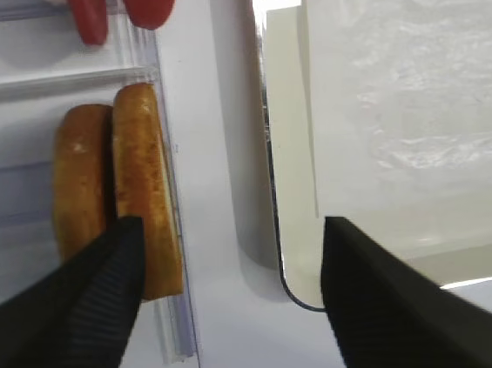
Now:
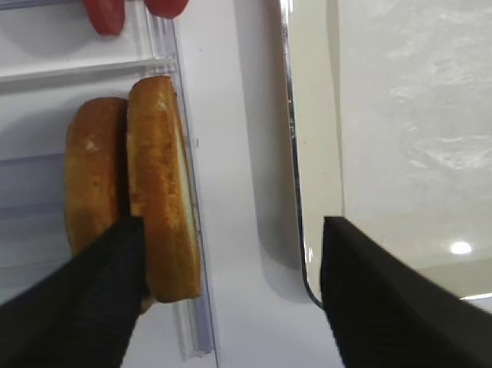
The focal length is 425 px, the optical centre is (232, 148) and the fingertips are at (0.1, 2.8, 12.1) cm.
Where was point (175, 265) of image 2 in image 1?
[159, 260]
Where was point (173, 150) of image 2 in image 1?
[157, 150]
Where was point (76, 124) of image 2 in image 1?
[63, 128]
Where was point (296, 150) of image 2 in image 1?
[271, 153]
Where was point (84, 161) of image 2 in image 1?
[71, 162]
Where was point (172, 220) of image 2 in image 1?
[157, 215]
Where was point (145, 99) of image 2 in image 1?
[130, 104]
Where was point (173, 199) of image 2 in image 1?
[158, 196]
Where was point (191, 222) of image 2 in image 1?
[172, 223]
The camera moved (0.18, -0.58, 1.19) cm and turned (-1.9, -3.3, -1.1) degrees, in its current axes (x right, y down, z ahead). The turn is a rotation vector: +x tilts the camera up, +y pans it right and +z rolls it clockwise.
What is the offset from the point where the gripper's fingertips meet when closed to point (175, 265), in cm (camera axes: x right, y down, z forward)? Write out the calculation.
Match in image 1: (159, 260)
Lens distortion: small
With the camera's turn undone = (159, 260) rotated by (1.9, 3.3, 1.1) degrees = (183, 243)
Parallax in y = 243 - 265 = -22 px
Pixels from centre = 243 - 148 = 95 px
Depth = (focal length × move down - pixels from centre × move ahead) / parallax = (425 × (-0.58) - 95 × 1.19) / (-22) = (-246.5 - 113.05) / (-22) = -359.55 / (-22) = 16.3 cm
Right of the camera = (x - centre x) × depth / focal length = (175 - 232) × 16.3 / 425 = -2.2 cm
Down from the camera = (y - centre y) × depth / focal length = (265 - 148) × 16.3 / 425 = 4.5 cm
From the fingertips = (right, down, depth) - fingertips = (-2.2, 4.5, 16.3) - (0.1, 2.8, 12.1) = (-2.3, 1.7, 4.2) cm
Between the fingers? no
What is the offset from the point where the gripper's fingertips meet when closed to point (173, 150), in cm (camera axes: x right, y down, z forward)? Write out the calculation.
Match in image 1: (157, 150)
Lens distortion: small
With the camera's turn undone = (157, 150) rotated by (1.9, 3.3, 1.1) degrees = (182, 135)
Parallax in y = 135 - 150 = -15 px
Pixels from centre = 135 - 148 = -13 px
Depth = (focal length × move down - pixels from centre × move ahead) / parallax = (425 × (-0.58) - (-13) × 1.19) / (-15) = (-246.5 - (-15.47)) / (-15) = -231.03 / (-15) = 15.4 cm
Right of the camera = (x - centre x) × depth / focal length = (173 - 232) × 15.4 / 425 = -2.1 cm
Down from the camera = (y - centre y) × depth / focal length = (150 - 148) × 15.4 / 425 = 0.1 cm
From the fingertips = (right, down, depth) - fingertips = (-2.1, 0.1, 15.4) - (0.1, 2.8, 12.1) = (-2.2, -2.7, 3.3) cm
Between the fingers? no
